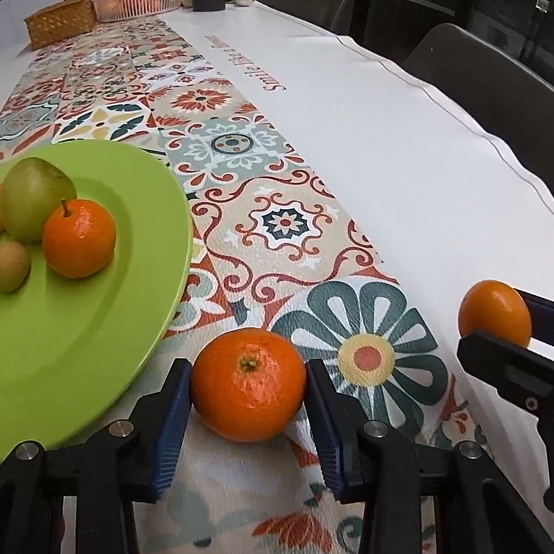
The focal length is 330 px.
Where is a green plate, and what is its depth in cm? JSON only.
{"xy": [48, 392], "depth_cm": 11.8}
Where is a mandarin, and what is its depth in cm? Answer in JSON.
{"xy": [248, 383], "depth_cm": 10.1}
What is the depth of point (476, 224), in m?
0.204
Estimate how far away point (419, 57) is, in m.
0.364
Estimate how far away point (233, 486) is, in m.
0.115
